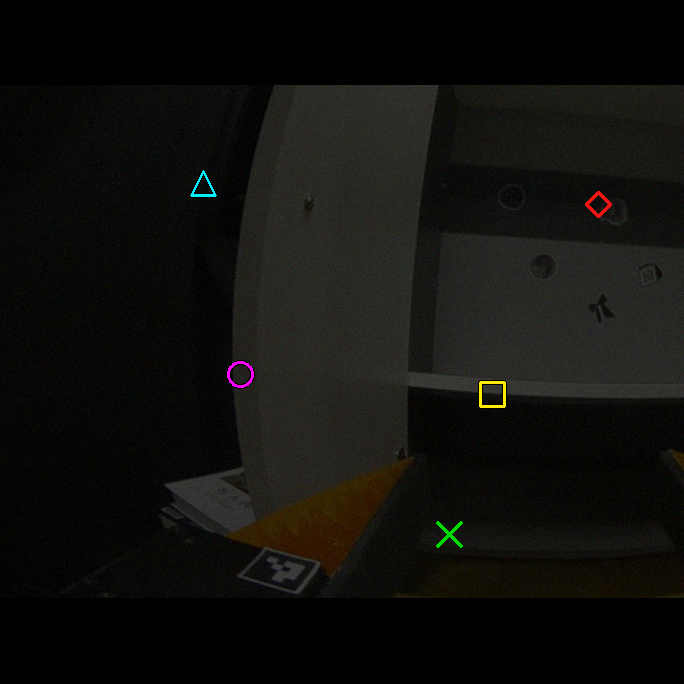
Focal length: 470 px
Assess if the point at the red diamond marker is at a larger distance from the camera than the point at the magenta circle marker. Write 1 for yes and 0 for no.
1
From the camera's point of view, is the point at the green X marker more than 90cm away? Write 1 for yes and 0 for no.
0
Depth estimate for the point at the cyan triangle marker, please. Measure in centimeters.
91.1cm
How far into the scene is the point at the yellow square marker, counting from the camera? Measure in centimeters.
40.2cm
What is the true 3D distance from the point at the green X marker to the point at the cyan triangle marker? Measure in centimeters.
84.9cm
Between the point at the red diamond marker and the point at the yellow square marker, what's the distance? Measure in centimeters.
35.9cm
